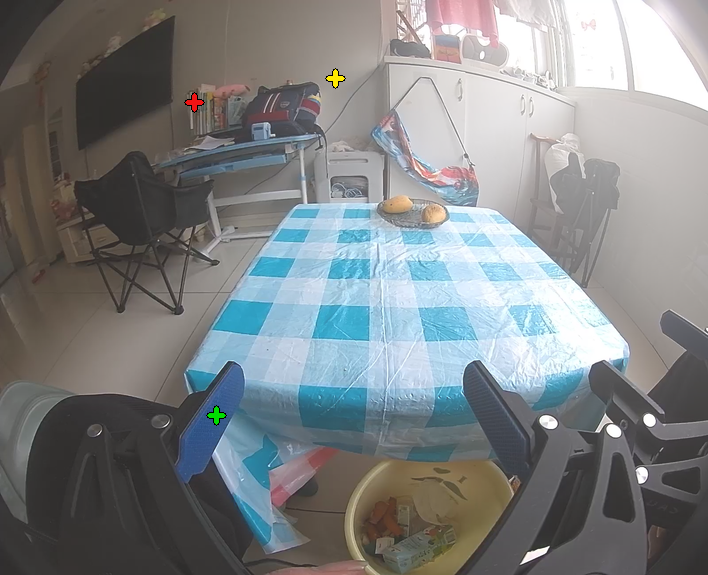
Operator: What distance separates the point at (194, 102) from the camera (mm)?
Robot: I'd say 1071 millimetres.
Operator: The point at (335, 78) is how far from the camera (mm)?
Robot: About 1196 millimetres.
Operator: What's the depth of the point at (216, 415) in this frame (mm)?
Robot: 81 millimetres, roughly.
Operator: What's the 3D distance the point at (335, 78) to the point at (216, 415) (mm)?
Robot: ~1649 millimetres
